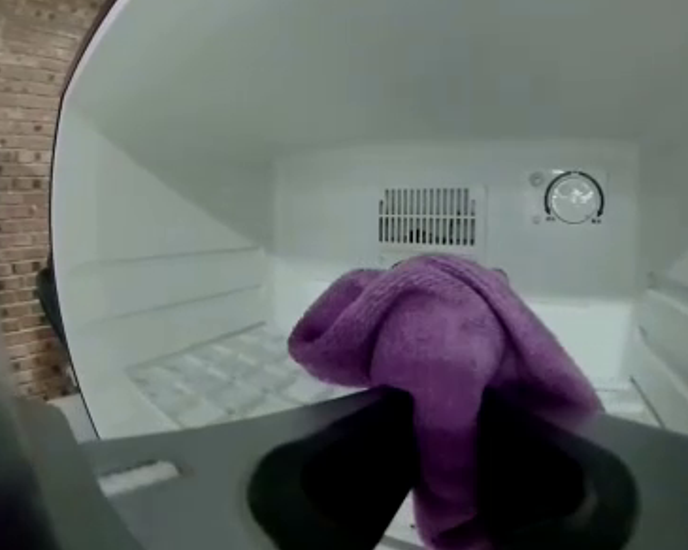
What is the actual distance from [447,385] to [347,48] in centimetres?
12.4

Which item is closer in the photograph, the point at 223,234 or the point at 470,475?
the point at 470,475

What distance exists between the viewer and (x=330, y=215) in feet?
0.888

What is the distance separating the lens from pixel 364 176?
0.786 feet

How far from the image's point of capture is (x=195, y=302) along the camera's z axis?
264 mm

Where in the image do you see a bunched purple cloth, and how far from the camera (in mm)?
(436, 339), 84 mm

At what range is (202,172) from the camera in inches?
9.76

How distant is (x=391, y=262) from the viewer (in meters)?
0.243

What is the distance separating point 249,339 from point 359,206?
16.9 cm

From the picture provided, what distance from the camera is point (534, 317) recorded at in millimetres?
76

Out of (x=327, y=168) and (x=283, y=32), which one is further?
(x=327, y=168)

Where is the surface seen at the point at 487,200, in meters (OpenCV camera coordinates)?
(0.101, -0.055, 0.182)

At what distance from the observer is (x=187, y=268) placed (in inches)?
10.04

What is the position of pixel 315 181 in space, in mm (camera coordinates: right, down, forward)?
(-30, -88, 273)

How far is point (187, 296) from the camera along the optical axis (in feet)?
0.844

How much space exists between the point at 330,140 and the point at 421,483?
22.9 centimetres

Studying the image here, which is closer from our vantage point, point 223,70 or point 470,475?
point 470,475

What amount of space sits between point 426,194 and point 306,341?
0.504 ft
